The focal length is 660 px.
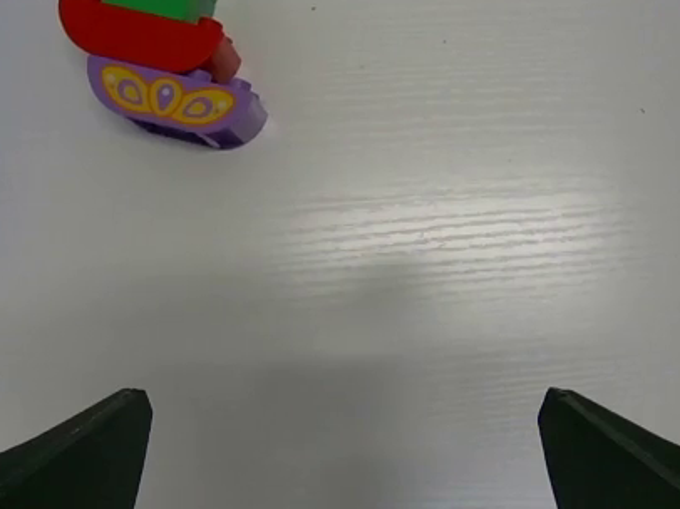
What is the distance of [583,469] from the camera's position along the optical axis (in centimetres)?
11.9

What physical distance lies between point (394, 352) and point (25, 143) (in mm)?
177

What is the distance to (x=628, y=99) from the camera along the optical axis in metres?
0.266

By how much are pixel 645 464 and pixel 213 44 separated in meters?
0.205

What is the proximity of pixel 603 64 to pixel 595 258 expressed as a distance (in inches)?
3.07

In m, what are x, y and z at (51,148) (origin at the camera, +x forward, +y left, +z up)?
(0.280, 0.120, 0.044)

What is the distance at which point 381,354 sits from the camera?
0.883 feet

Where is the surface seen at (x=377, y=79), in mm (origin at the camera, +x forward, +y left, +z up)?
(273, -15, 70)

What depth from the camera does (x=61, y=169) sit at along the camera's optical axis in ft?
0.918

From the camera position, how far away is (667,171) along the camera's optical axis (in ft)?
0.867

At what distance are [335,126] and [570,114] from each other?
9.5cm

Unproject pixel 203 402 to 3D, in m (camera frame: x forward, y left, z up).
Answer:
(0.273, 0.057, -0.062)

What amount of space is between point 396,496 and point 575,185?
0.147 m

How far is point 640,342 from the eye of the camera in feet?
0.862

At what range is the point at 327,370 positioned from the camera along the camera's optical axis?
270 mm

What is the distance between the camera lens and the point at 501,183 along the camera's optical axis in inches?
10.55

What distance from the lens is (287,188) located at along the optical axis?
0.274 m

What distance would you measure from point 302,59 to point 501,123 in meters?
0.085
